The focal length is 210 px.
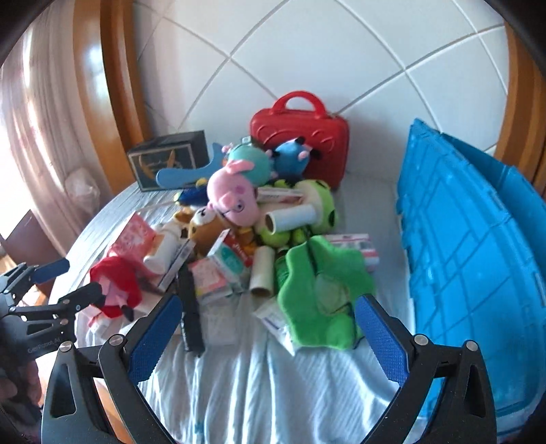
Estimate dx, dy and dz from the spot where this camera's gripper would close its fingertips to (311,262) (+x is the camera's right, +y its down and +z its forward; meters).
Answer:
(0.074, 0.016, 0.232)

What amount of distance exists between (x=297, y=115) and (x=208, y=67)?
1.375ft

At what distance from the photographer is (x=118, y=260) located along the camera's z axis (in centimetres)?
32.1

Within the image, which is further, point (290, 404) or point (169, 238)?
point (169, 238)

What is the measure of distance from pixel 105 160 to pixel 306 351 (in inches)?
51.19

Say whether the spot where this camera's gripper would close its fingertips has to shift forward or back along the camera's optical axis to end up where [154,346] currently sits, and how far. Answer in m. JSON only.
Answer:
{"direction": "back", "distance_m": 0.056}

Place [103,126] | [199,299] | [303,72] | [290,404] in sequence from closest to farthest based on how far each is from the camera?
[290,404]
[199,299]
[303,72]
[103,126]

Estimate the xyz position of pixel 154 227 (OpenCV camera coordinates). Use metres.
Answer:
(-0.274, -0.010, 0.454)

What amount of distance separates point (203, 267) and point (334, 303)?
257mm

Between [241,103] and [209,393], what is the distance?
83.9cm

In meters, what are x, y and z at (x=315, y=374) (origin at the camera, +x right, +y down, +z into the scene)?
(0.076, 0.232, 0.282)

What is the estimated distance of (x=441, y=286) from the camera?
0.21 metres

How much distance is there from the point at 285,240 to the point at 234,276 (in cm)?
13.0

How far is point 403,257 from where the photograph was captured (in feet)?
1.43

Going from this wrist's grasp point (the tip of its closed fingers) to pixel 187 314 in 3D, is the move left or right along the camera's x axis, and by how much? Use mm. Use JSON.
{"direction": "left", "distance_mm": 137}

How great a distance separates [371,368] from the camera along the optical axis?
27.5 cm

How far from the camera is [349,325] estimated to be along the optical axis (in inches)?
12.58

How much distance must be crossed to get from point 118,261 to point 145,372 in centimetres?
34.4

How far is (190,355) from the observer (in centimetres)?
30.5

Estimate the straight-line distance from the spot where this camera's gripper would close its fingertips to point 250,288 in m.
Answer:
0.26

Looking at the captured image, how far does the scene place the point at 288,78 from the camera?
563mm

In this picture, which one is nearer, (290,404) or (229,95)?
(290,404)

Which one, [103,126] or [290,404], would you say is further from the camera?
[103,126]

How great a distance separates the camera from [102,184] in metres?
1.17

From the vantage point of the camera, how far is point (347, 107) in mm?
576

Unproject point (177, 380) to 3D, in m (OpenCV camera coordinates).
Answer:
(-0.155, 0.252, 0.268)

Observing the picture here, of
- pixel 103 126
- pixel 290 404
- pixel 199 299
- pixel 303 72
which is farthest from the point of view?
pixel 103 126
